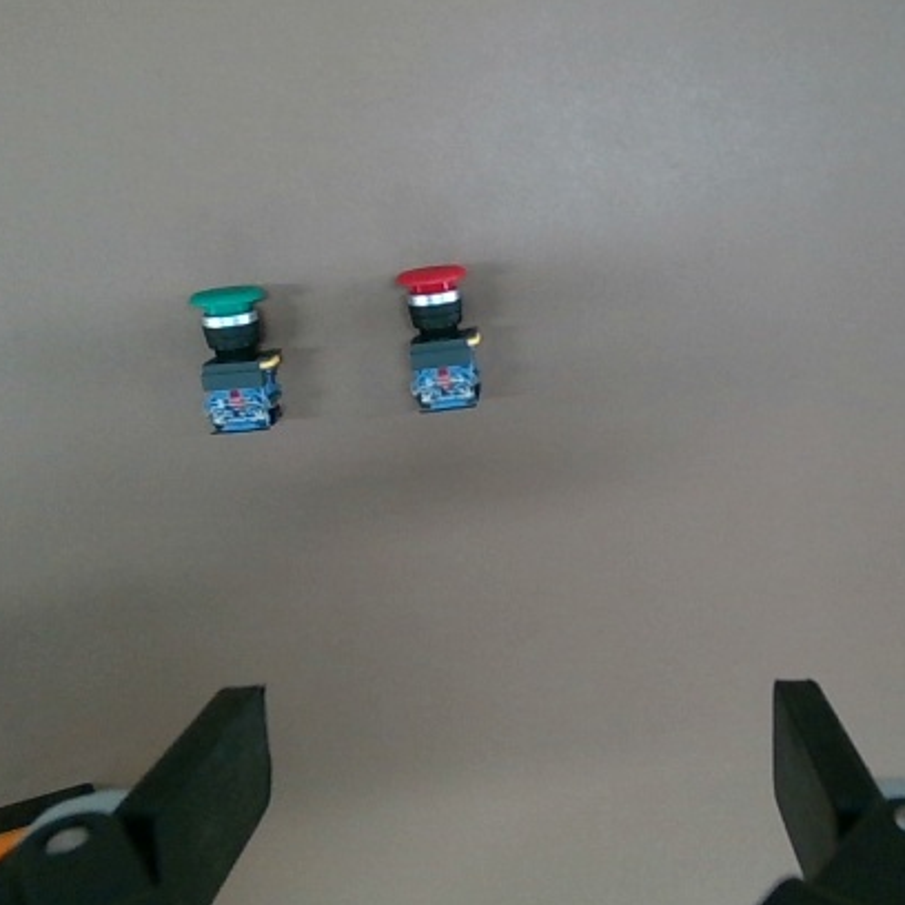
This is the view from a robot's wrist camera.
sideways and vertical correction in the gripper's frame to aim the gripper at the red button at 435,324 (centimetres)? left: 6.4; up: 5.7
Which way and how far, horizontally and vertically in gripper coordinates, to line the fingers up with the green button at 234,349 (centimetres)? left: 17.5; up: 4.3
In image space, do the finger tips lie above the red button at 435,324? no
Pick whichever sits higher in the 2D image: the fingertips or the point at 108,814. the fingertips
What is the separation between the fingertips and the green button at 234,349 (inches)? 14.3
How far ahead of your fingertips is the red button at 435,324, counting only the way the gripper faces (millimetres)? 316
